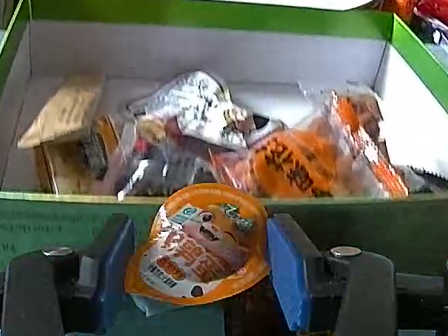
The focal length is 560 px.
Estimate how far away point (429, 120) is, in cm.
35.1
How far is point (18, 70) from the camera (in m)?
0.34
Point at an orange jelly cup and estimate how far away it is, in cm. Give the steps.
Location: (205, 252)
Opposite edges: (197, 184), (197, 304)
Apparent size = 304 - 184 = 120 px
True size ~ 3.2 cm
Depth = focal length * true size / apparent size = 560 * 3.2 / 120 = 14.9 cm
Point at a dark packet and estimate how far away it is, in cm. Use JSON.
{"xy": [259, 332], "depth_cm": 23.5}
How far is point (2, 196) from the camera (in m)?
0.20
